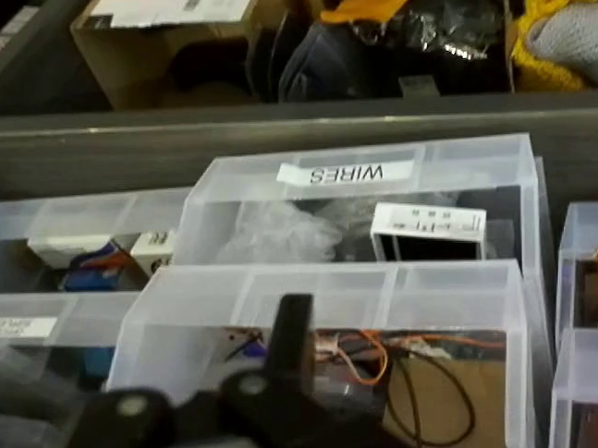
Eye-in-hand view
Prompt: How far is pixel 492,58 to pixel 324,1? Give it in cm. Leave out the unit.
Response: 19.6

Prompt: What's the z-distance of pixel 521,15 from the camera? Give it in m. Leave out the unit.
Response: 0.702

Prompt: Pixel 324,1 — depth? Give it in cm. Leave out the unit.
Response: 75.9

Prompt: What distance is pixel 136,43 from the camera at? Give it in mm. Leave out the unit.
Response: 936

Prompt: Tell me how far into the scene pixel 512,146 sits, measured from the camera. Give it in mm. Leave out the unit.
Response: 467

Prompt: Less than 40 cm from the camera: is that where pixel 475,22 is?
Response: No.

